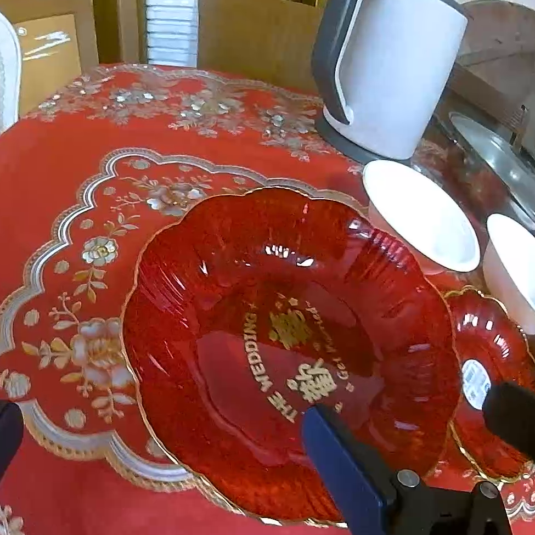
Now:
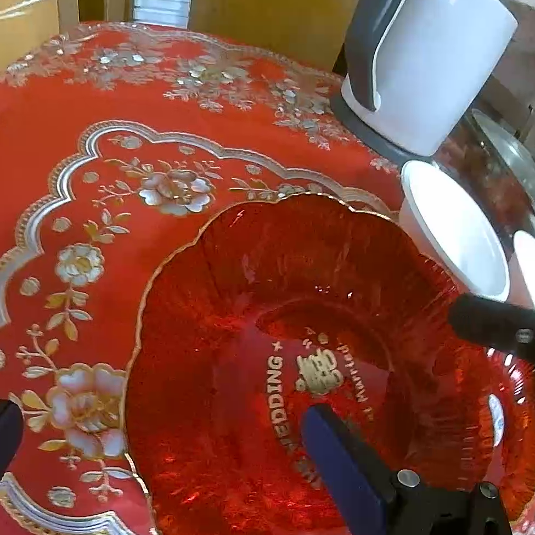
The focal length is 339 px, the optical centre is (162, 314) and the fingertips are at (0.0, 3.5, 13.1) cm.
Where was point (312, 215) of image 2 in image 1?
[272, 205]
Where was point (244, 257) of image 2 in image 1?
[220, 239]
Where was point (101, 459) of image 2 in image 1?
[109, 388]
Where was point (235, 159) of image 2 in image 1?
[224, 173]
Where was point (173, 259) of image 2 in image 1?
[154, 240]
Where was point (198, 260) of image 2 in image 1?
[179, 241]
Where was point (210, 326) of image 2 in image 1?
[194, 288]
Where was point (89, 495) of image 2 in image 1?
[97, 417]
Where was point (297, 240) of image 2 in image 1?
[262, 225]
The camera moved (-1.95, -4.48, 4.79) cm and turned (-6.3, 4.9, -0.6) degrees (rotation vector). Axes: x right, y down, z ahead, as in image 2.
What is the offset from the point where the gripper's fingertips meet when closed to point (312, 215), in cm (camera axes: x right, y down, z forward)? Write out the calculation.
Same point in image 1: (272, 205)
Lens distortion: large, but it mostly cancels out here
With the camera's turn undone = (272, 205) rotated by (6.3, -4.9, 0.6) degrees = (246, 166)
Shift in x = 246 - 312 = -66 px
Pixels from centre = 246 - 162 = 84 px
Depth = (focal length · move right - pixels from centre · move ahead) / shift = (339 · (-1.95) - 84 · 4.79) / (-66) = (-661.05 - 402.36) / (-66) = -1063.41 / (-66) = 16.1 cm
Right of the camera ≈ 7.9 cm
Down from the camera ≈ -5.2 cm
From the fingertips = (right, down, depth) - fingertips = (7.9, -5.2, 16.1) - (0.0, 3.5, 13.1) = (7.9, -8.7, 3.0) cm
Between the fingers? no
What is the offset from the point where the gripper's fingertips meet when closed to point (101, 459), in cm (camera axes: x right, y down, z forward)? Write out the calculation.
Same point in image 1: (109, 388)
Lens distortion: too large to triangulate
Estimated depth ≈ 14.2 cm
Right of the camera ≈ -2.8 cm
Down from the camera ≈ 6.6 cm
From the fingertips = (right, down, depth) - fingertips = (-2.8, 6.6, 14.2) - (0.0, 3.5, 13.1) = (-2.8, 3.1, 1.1) cm
Between the fingers? no
